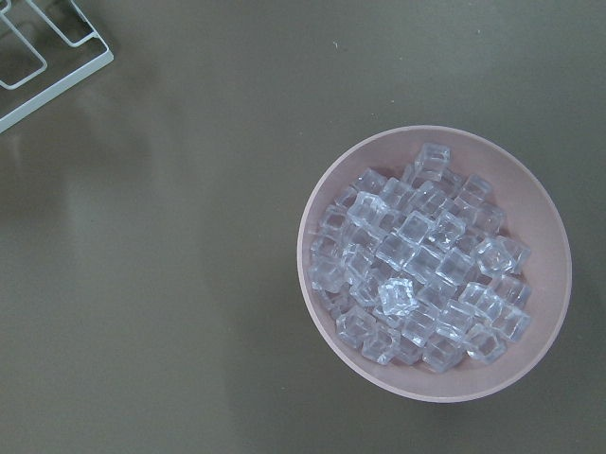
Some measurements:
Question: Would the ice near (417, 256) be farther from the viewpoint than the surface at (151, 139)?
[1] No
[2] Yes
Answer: 1

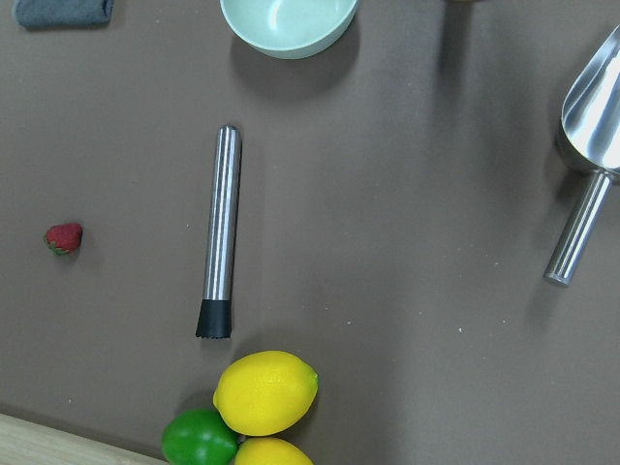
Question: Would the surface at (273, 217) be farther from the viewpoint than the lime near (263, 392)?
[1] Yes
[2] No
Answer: 1

